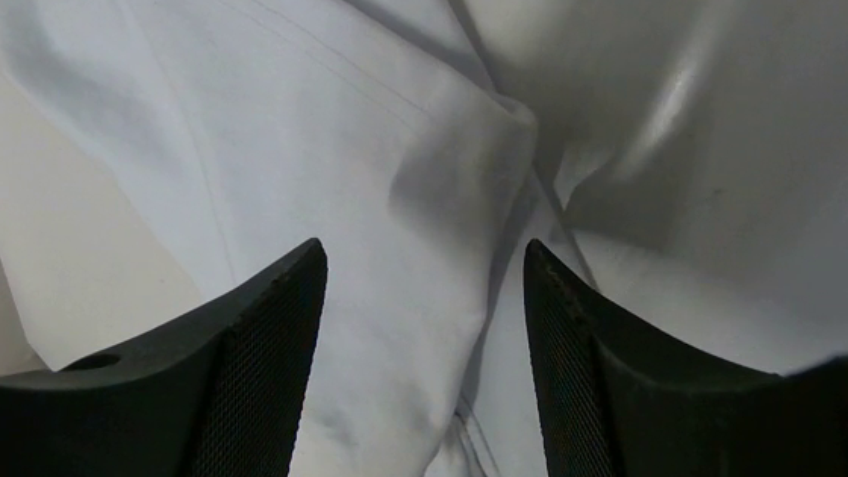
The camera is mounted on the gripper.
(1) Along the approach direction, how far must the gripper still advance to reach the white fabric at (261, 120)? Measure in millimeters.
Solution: 61 millimeters
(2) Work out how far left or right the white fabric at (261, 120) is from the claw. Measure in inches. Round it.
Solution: Left by 2 inches
